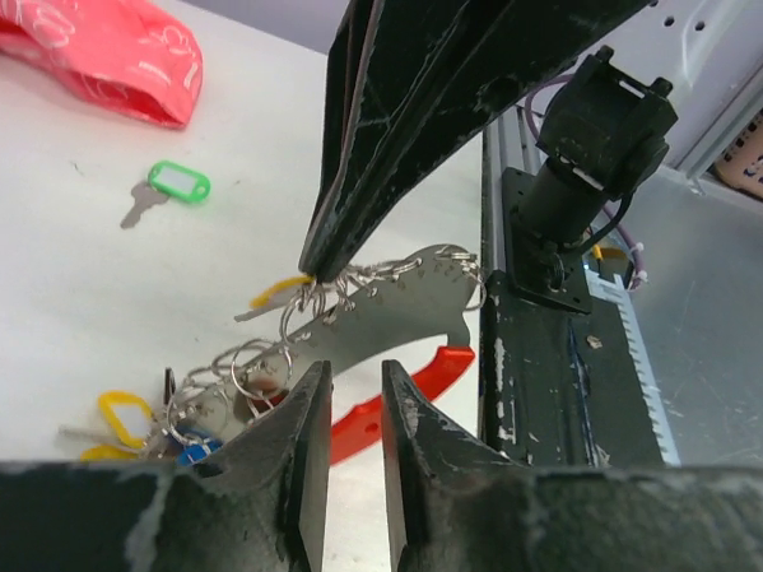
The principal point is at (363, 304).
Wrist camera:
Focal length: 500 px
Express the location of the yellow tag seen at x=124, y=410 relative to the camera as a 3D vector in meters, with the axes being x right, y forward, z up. [-0.116, 0.240, -0.051]
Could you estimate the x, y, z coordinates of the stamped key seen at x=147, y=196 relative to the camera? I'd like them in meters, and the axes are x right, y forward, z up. [-0.151, 0.347, 0.076]
